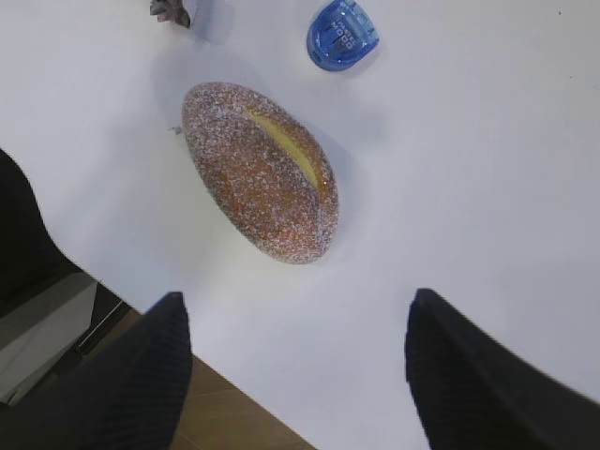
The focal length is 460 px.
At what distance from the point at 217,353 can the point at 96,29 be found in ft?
0.667

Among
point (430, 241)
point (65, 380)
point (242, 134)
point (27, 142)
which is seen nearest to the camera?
point (65, 380)

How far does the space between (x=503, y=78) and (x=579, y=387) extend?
0.757 feet

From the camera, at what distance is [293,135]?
0.235 meters

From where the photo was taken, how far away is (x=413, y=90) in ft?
0.988

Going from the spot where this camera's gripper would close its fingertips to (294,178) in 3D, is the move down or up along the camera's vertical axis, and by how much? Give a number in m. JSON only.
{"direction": "up", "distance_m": 0.040}

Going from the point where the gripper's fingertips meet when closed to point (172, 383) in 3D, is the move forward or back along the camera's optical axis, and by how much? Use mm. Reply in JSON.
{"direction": "back", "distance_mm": 18}

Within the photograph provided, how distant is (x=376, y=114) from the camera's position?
0.297m

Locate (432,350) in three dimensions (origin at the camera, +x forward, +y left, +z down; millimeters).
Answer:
(101, -29, 31)

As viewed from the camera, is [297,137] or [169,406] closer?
[169,406]

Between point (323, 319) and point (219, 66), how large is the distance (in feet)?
0.561

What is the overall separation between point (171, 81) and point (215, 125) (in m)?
0.063

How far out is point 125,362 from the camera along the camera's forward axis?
0.083 metres

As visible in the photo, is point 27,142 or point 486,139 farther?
point 486,139

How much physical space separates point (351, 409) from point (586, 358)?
0.179 metres

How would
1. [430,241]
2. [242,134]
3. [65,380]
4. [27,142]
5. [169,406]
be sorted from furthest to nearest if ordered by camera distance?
1. [430,241]
2. [27,142]
3. [242,134]
4. [169,406]
5. [65,380]

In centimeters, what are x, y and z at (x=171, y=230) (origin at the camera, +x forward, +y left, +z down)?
(27.6, 7.8, 1.4)

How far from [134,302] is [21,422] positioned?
0.219 metres

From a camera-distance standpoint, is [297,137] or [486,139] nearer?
[297,137]

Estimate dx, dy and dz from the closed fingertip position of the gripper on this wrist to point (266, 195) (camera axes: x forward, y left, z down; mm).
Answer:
(105, 16, -31)

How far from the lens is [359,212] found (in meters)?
0.299

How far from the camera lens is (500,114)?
1.032ft

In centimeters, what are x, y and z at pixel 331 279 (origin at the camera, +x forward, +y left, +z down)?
(29.8, -1.9, 4.7)

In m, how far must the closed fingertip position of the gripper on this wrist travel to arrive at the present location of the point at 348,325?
0.192

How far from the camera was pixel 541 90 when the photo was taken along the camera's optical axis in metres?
0.320

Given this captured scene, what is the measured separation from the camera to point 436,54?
0.303 metres

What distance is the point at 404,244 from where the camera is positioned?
0.306 metres
